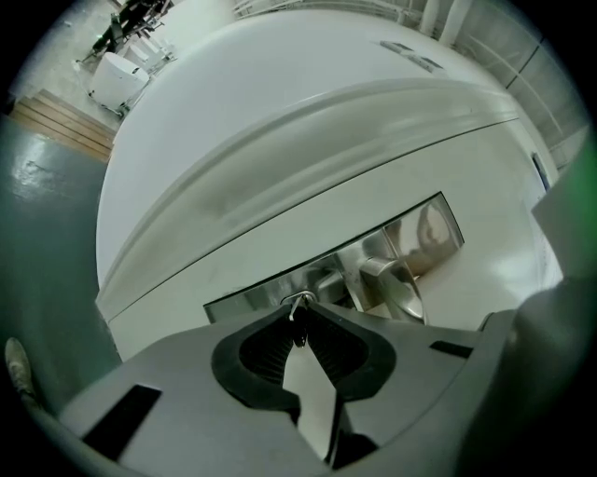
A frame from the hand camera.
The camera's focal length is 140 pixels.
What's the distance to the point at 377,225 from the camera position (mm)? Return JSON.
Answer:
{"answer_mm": 129}
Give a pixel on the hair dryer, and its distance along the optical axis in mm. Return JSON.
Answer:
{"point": null, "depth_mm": null}
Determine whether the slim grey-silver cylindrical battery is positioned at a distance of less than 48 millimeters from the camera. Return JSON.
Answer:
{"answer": null}
